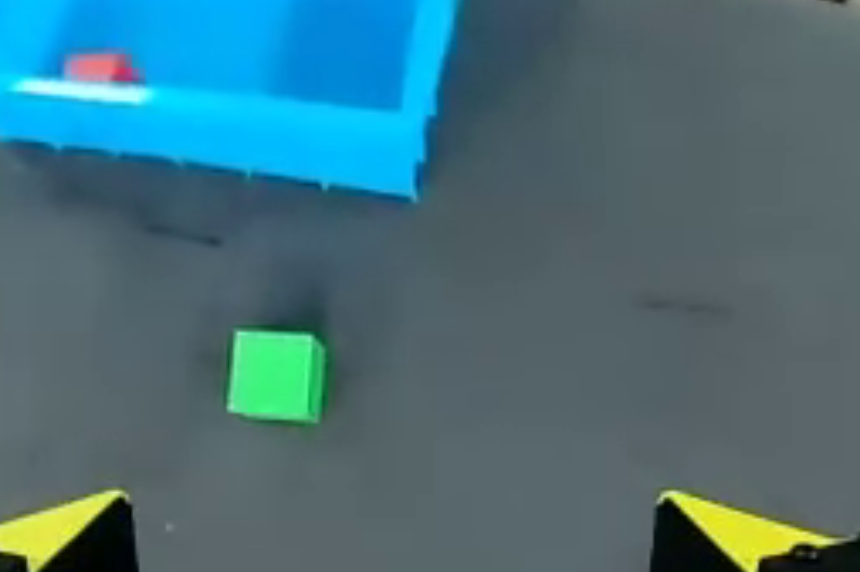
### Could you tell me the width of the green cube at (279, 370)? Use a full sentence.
The green cube at (279, 370) is approximately 3.3 centimeters in width.

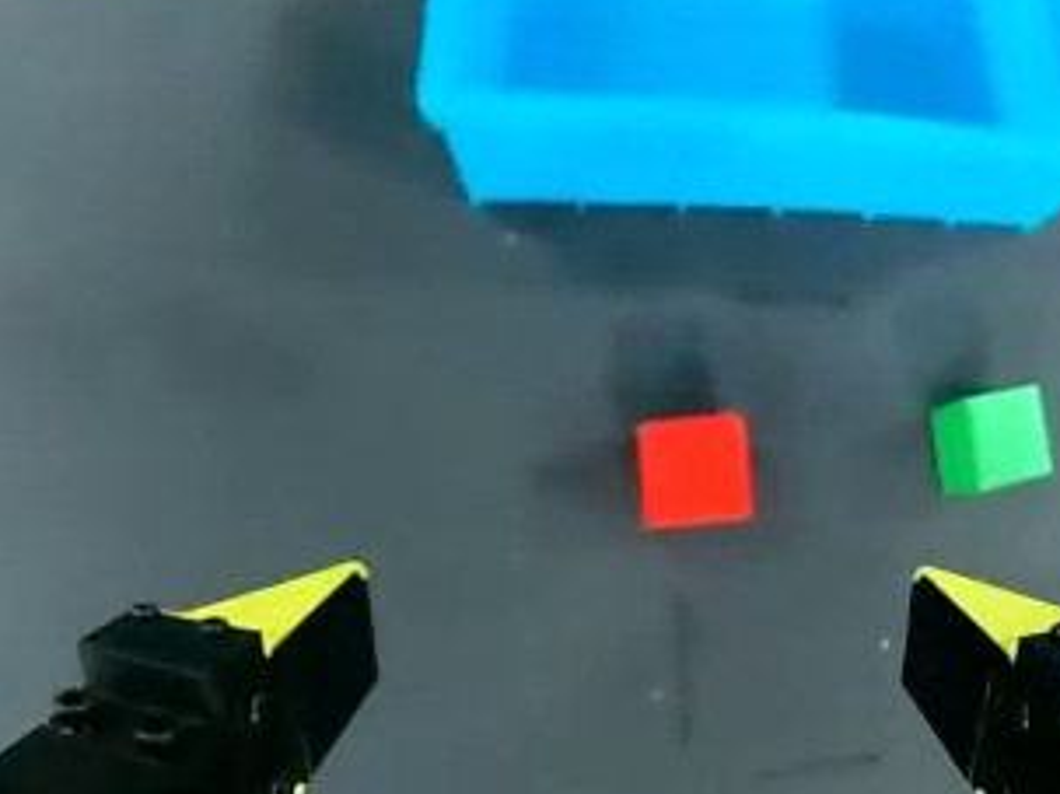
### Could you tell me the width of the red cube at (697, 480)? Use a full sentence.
The red cube at (697, 480) is approximately 3.1 centimeters in width.

